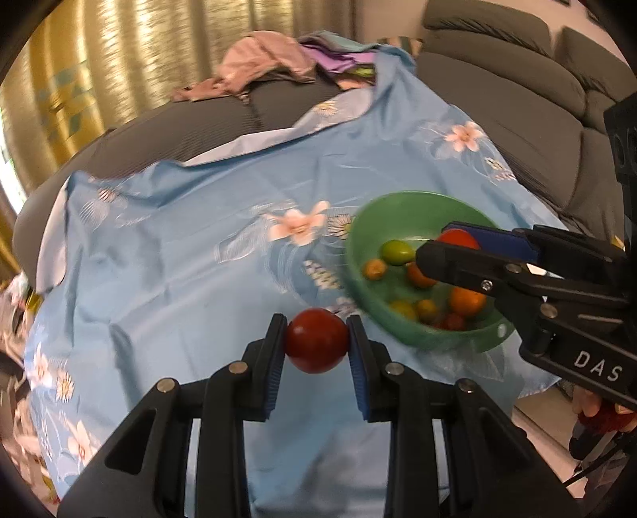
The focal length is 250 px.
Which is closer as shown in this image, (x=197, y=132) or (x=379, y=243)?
(x=379, y=243)

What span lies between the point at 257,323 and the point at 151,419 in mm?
225

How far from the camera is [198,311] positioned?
282 mm

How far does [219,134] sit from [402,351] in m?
0.564

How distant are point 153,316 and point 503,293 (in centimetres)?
35.6

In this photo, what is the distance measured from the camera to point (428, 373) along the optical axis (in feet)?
0.672

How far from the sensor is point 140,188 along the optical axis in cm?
38.6

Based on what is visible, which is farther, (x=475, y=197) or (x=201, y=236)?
(x=475, y=197)

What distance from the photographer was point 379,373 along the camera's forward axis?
7.6 centimetres

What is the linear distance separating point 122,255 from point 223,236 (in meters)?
0.213

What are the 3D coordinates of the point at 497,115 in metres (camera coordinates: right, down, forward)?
(0.529, -0.432, 0.485)

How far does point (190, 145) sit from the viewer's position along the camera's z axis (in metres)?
0.454

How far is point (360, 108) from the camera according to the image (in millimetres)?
554

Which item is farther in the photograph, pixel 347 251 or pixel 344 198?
pixel 344 198

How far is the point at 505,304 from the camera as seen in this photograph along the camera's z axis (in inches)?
2.58

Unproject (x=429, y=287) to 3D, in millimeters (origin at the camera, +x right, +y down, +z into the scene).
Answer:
(137, 34, 281)

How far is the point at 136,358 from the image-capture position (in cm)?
23.3
